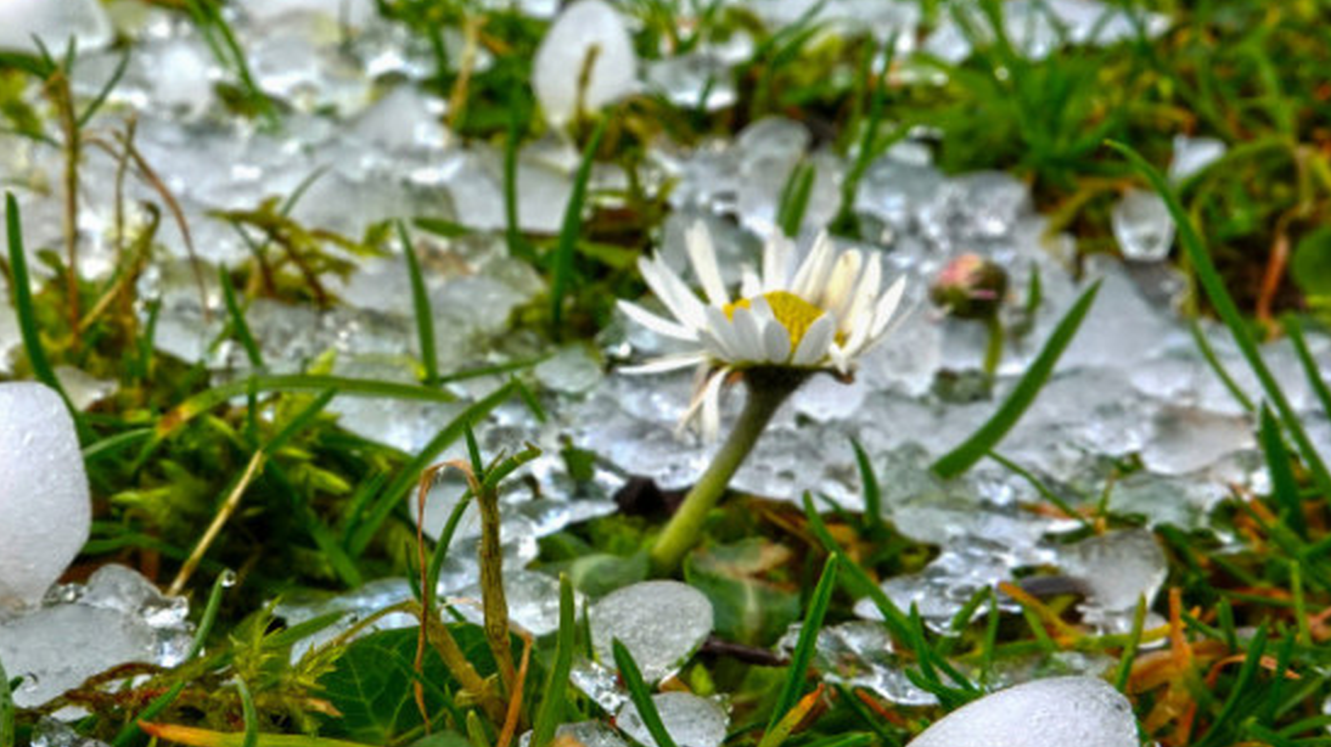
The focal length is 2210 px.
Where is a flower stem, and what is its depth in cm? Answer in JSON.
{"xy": [723, 465], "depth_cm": 17.3}
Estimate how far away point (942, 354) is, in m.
0.21
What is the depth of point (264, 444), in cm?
17.6
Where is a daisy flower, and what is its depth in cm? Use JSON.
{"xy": [767, 315], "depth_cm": 16.2}
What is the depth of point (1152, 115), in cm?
23.6
